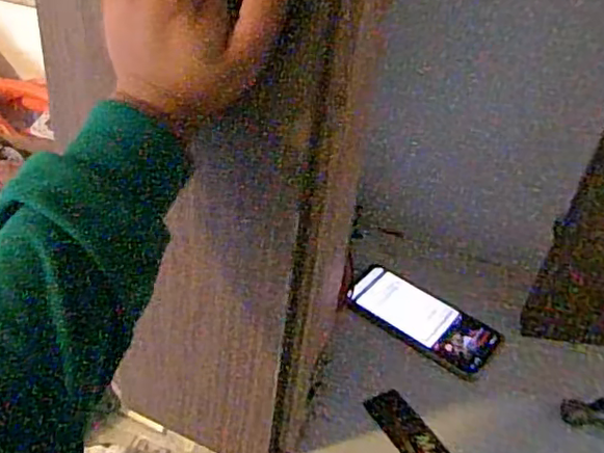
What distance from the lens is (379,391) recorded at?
0.667 meters

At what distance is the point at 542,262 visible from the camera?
724mm

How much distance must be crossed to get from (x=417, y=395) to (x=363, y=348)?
0.068 metres

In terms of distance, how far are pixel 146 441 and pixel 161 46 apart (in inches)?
43.53

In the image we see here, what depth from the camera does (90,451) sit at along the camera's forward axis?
1.184m

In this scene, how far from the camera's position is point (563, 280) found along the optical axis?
72.9 cm

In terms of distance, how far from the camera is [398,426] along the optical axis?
25.58 inches

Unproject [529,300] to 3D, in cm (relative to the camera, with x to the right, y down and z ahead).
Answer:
(24.1, 7.9, 74.3)

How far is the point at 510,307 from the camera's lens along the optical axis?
75.5cm

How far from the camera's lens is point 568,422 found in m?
0.677

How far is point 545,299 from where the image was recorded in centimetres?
73.7

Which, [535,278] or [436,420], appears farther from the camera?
[535,278]

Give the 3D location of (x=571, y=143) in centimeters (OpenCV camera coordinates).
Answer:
(25.7, -8.3, 66.3)

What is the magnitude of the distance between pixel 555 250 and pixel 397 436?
259mm

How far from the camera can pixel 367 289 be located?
0.746 meters

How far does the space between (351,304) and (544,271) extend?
0.205 metres

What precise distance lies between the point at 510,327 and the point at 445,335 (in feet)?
0.268

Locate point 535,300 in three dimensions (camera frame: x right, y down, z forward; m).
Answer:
(0.247, 0.078, 0.740)

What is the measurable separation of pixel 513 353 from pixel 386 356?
0.469 feet
